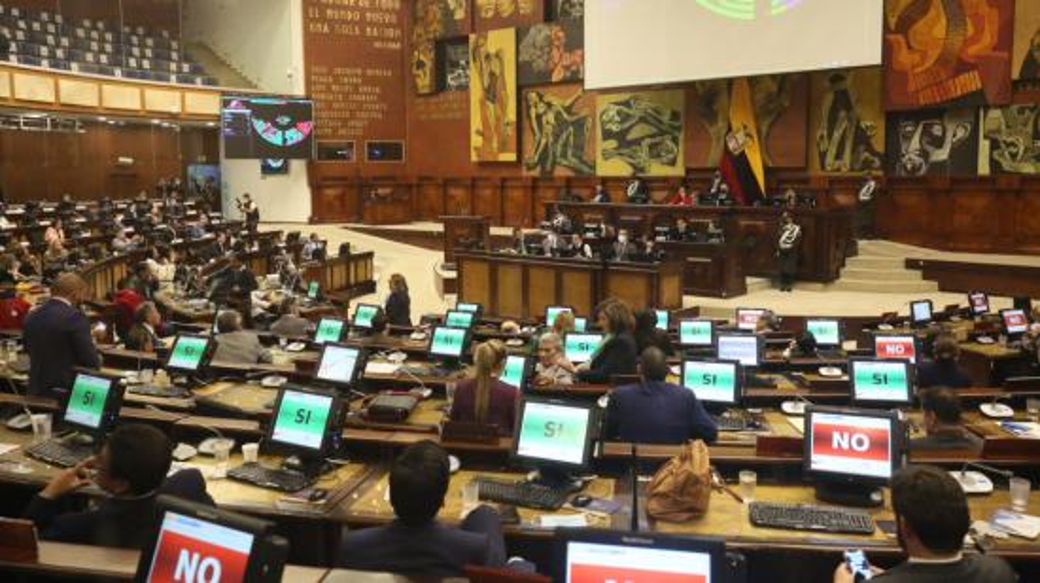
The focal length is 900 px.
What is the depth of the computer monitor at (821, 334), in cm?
890.6
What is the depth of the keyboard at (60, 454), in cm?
480.1
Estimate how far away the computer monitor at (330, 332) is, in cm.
862.5
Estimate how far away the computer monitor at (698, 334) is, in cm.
889.8
